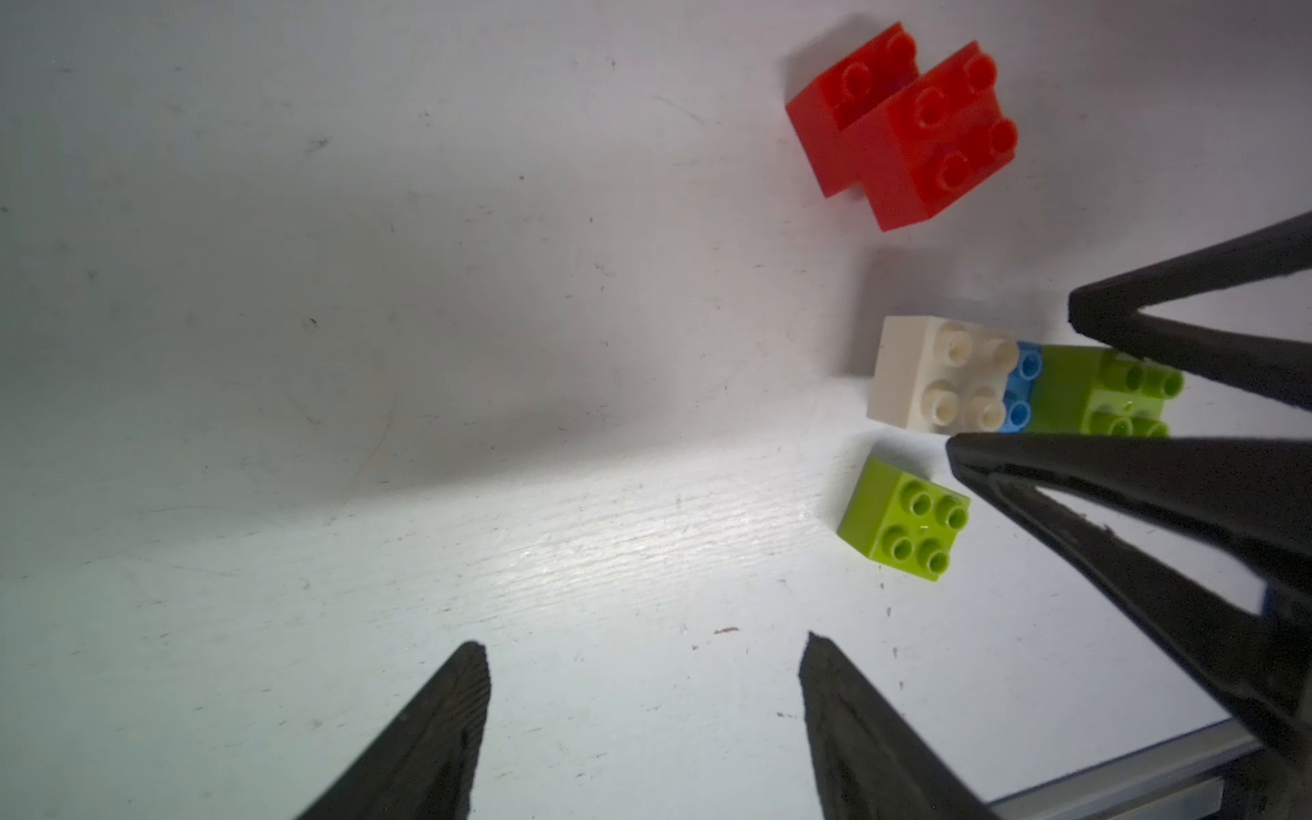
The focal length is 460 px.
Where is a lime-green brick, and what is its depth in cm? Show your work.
Location: (904, 519)
Endpoints: (886, 564), (922, 479)
Size in the image = √((922 - 886)² + (564 - 479)²) = 92 px
Actual size ≈ 3.1 cm
Distance = focal length · actual size / size in the image = 460 · 3.1 / 92 = 15.5 cm
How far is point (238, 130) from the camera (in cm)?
12.5
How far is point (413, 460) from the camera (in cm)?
14.6
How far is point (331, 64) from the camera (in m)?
0.126
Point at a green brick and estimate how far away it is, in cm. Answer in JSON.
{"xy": [1100, 391], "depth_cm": 14.5}
